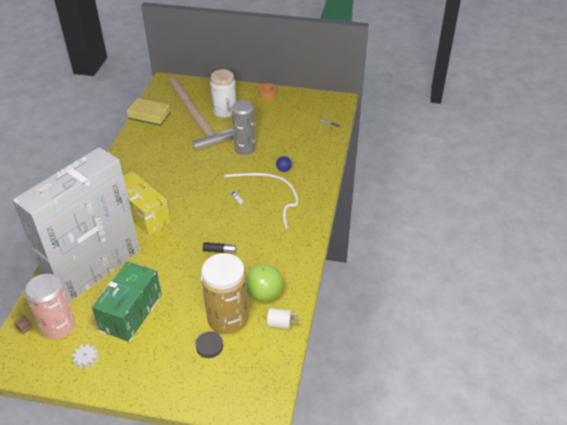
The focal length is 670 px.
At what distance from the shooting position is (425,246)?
7.920 ft

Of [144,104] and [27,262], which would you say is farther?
[27,262]

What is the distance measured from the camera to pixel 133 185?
1491 mm

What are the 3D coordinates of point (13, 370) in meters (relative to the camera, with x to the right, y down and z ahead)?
(-0.496, 0.291, 1.238)

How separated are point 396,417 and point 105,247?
3.402 feet

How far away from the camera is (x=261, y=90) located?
184.8 cm

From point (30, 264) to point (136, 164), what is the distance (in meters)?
0.932

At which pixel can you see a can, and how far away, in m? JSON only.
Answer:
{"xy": [244, 127], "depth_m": 1.612}

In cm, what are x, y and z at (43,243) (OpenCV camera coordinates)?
(-43.5, 5.6, 121.9)

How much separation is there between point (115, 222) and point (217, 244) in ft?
0.722

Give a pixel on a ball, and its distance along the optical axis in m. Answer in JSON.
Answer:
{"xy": [283, 164], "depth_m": 1.603}

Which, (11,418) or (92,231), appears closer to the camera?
(92,231)

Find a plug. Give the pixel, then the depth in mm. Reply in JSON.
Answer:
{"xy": [280, 318], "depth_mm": 1281}

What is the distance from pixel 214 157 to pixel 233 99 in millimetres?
185

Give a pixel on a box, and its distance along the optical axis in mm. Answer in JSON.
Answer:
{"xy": [79, 222], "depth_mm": 1267}

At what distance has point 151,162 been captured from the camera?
5.450 feet

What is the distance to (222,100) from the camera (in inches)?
68.77

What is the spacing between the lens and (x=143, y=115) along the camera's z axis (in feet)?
5.774

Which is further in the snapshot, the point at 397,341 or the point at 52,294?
the point at 397,341

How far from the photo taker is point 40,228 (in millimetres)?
1197

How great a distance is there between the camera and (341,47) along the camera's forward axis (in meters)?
1.777
